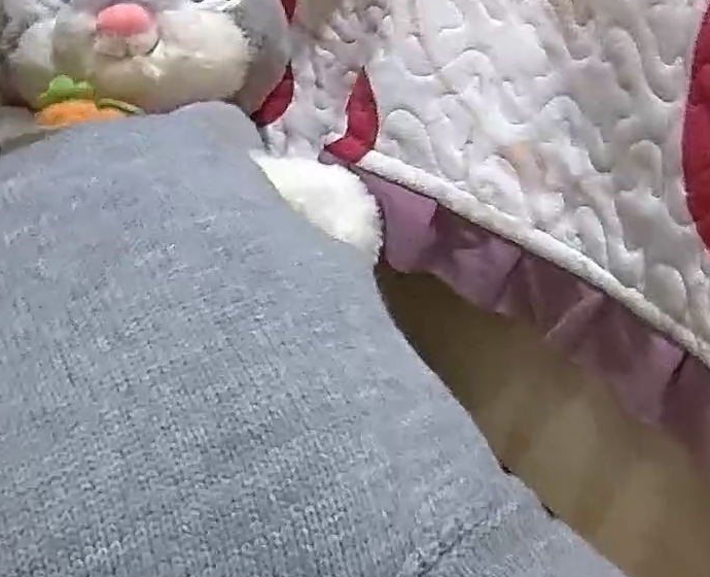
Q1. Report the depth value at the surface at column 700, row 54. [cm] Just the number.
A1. 33.2

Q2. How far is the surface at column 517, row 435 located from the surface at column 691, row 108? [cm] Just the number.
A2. 22.1

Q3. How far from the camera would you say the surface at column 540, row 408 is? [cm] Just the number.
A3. 43.6

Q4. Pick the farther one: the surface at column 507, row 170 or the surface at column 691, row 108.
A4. surface at column 507, row 170

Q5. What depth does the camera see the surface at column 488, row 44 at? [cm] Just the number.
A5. 44.0

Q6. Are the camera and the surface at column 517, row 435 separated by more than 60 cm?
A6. no

